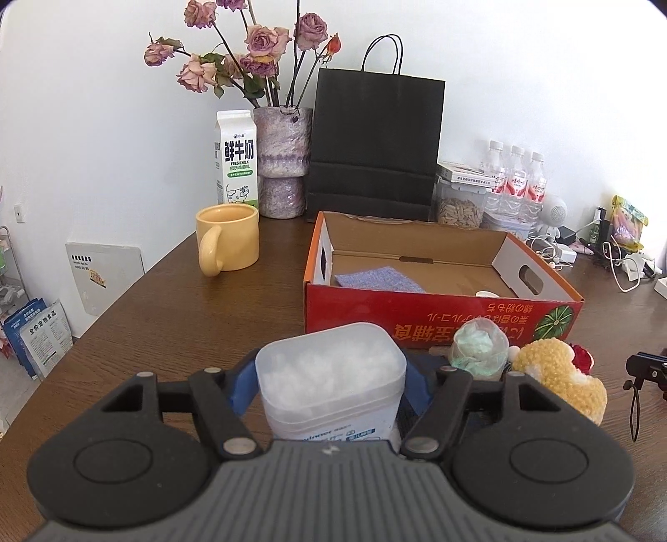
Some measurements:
more distant: the table at pixel (167, 325) or point (388, 395): the table at pixel (167, 325)
estimated depth of the milk carton at pixel (236, 159): 550 millimetres
point (98, 326) depth from viewpoint: 300 millimetres
